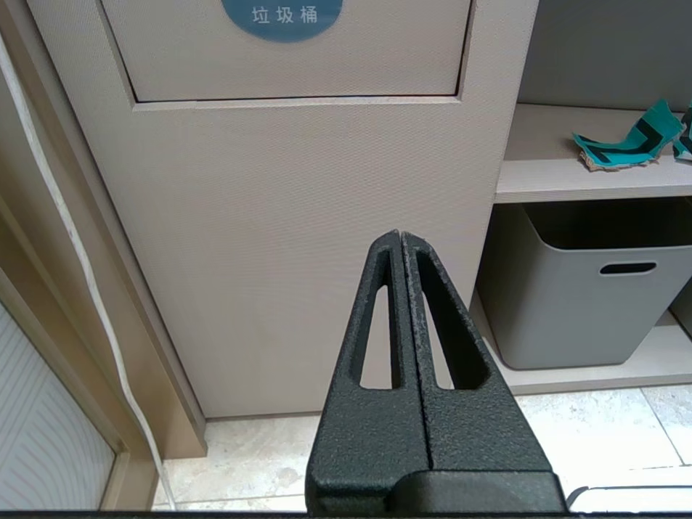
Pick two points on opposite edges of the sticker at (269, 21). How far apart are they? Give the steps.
Actual span ≈ 8.4 cm
Edges: (233, 21), (335, 21)
Apparent span = 335 − 233 = 102 px
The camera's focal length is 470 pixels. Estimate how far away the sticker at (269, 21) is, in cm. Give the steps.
Distance from the camera = focal length × actual span ÷ apparent span = 470 × 8.4 ÷ 102 = 38.7 cm
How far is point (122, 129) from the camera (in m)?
0.434
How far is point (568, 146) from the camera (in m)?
0.613
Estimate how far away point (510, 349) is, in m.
0.816
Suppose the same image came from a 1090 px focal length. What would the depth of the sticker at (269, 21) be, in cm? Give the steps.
Distance from the camera = focal length × actual span ÷ apparent span = 1090 × 8.4 ÷ 102 = 89.8 cm
